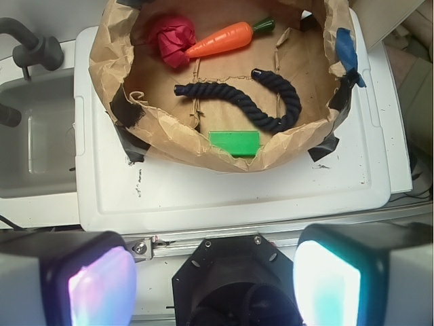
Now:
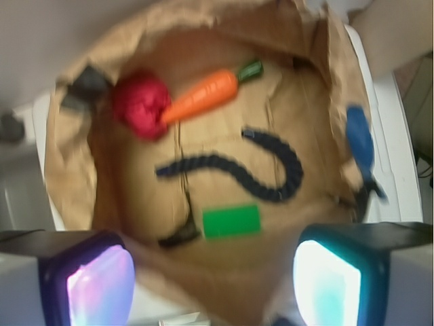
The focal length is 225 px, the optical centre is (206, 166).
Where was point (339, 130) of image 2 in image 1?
[331, 49]
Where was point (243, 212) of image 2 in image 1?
[246, 136]
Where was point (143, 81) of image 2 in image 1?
[177, 17]
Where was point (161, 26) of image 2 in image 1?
out of view
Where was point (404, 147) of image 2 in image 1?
[393, 111]
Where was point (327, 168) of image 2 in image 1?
[323, 113]
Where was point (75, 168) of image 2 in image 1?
[118, 49]
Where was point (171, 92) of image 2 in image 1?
[197, 36]
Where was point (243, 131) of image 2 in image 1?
[252, 71]
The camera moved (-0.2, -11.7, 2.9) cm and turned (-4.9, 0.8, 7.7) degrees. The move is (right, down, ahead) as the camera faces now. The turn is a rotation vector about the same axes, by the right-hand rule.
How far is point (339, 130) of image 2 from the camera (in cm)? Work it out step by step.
In image 1: (331, 49)
Lens distortion: too large to triangulate
Estimated depth ≈ 16.4 cm
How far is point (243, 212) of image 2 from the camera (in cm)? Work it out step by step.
In image 1: (246, 136)
Lens distortion: small
With the camera's turn undone = (246, 136) rotated by (4.9, -0.8, -7.7) degrees = (238, 111)
Shift in y = 111 − 212 = -101 px
Pixels from centre = 111 − 166 = -55 px
Depth = (focal length × move down − pixels from centre × move ahead) ÷ shift = (225 × (-11.7) − (-55) × 2.9) ÷ (-101) = (-2632.5 − (-159.5)) ÷ (-101) = -2473 ÷ (-101) = 24.5 cm
